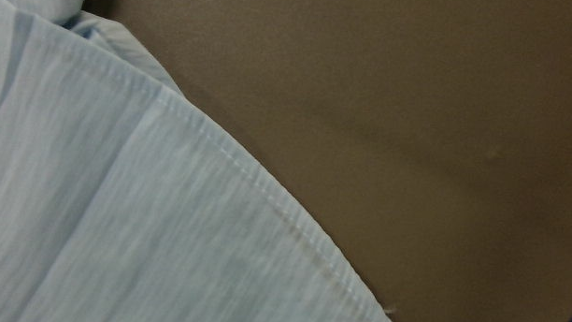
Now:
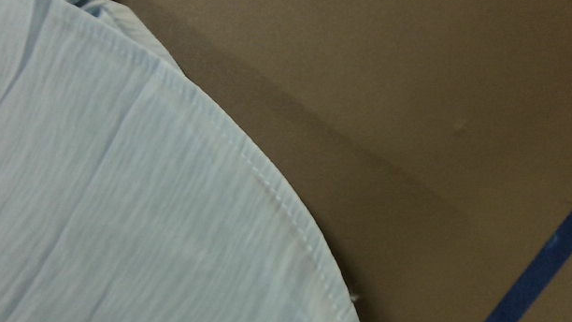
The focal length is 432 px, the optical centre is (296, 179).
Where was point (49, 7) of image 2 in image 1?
[30, 29]
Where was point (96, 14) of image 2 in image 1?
[87, 35]
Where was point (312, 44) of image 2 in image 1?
[324, 65]
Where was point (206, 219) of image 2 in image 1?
[211, 260]
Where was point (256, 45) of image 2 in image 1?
[263, 66]
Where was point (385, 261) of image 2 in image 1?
[412, 303]
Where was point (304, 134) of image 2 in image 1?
[318, 163]
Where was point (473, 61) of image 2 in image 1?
[502, 81]
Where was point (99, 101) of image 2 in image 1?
[90, 130]
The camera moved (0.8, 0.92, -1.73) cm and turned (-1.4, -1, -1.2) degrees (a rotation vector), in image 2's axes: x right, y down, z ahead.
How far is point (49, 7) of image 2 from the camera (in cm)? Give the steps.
Match in image 1: (30, 29)
Lens distortion: small
Corrected for the turn = (30, 29) rotated by (1.4, 1, 1.2) degrees = (41, 13)
Shift in x = 41 - 49 = -8 px, too small to triangulate
Depth by eye: about 19.9 cm
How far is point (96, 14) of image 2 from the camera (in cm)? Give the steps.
Match in image 1: (87, 35)
Lens distortion: small
Corrected for the turn = (87, 35) rotated by (1.4, 1, 1.2) degrees = (98, 20)
Shift in y = 20 - 14 = 6 px, too small to triangulate
Depth by eye: about 19.3 cm
